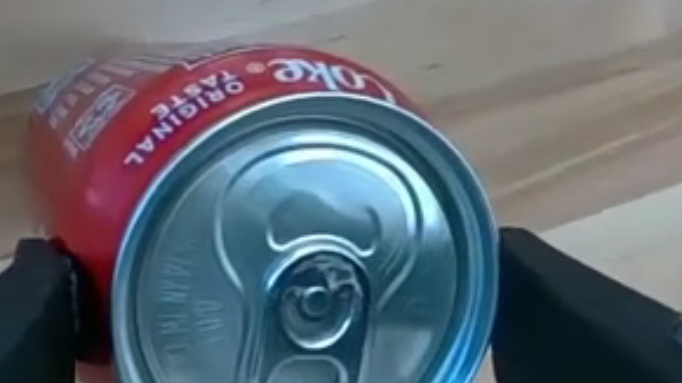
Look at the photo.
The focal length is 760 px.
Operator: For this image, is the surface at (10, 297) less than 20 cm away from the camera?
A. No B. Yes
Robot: B.
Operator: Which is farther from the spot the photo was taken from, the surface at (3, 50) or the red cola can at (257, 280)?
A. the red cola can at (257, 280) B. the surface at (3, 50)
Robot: B.
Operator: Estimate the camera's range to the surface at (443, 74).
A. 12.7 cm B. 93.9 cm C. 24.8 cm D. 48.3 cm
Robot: C.
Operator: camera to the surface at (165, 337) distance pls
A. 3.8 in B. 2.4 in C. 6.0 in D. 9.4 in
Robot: A.
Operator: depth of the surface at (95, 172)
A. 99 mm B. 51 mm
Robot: A.
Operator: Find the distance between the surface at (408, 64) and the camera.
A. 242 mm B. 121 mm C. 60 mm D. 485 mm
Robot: A.
